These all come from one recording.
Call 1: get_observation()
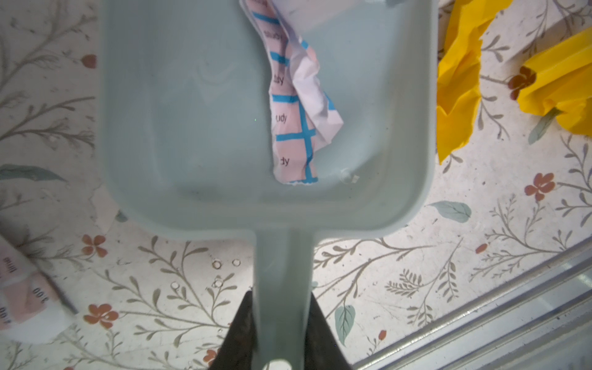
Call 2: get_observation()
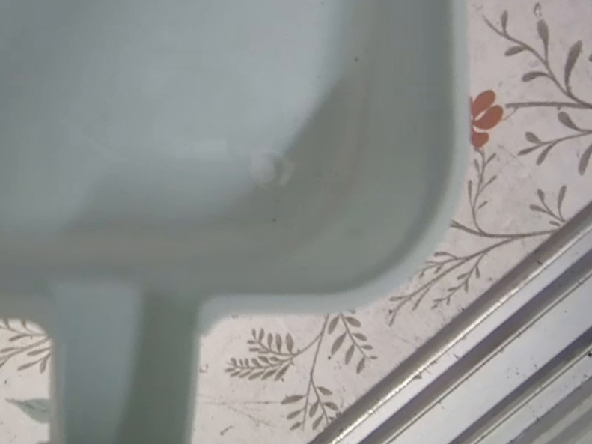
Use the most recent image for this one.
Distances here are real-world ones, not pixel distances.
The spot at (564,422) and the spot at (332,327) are 12 cm apart.
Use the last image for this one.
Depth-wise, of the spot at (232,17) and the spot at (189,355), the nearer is the spot at (189,355).
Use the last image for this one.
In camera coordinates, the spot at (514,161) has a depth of 21 cm.
